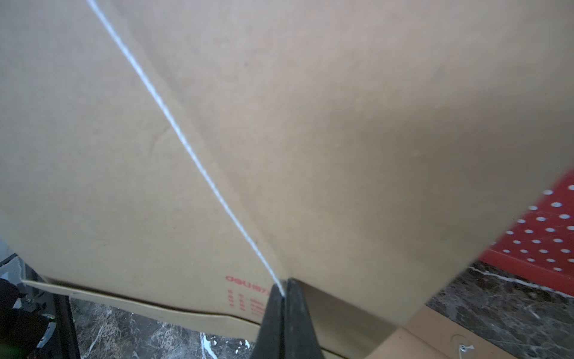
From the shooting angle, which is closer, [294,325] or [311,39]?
[311,39]

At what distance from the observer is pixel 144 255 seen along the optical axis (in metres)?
0.102

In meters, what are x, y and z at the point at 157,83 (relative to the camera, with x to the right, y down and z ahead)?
(-0.034, -0.023, 0.053)

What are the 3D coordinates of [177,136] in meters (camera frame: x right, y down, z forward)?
(-0.033, -0.012, 0.060)

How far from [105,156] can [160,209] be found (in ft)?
0.083

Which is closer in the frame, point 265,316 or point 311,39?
point 311,39

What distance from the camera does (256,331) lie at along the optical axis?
12.9cm

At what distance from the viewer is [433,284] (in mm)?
71

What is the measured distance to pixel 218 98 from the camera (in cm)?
5.1

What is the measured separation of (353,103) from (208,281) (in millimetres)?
105

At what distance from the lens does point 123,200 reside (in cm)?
8.2

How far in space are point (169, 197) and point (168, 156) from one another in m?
0.018

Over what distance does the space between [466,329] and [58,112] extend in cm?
42.7

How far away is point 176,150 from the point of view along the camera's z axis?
6.3 cm

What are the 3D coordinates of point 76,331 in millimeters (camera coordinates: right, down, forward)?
(-379, 258, 361)

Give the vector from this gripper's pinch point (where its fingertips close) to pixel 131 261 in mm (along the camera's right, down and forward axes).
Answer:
(-84, -9, 13)

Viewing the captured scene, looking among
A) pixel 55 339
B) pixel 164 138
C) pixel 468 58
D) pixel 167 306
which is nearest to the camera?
pixel 468 58

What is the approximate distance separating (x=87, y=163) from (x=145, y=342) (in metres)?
0.395

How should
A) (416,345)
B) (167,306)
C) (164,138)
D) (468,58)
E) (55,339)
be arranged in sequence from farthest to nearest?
(55,339), (416,345), (167,306), (164,138), (468,58)

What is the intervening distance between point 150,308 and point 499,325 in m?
0.412

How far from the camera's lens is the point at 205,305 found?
12.1 centimetres

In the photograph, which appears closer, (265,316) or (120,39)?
(120,39)

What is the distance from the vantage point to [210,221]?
7.9cm

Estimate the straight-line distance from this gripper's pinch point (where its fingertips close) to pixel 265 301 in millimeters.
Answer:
14

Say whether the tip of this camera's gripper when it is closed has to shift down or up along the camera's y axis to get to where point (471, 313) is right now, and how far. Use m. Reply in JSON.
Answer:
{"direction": "down", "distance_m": 0.125}

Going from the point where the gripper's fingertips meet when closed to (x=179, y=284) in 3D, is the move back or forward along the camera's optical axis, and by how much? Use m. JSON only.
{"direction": "forward", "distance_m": 0.018}

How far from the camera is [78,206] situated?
9.1cm
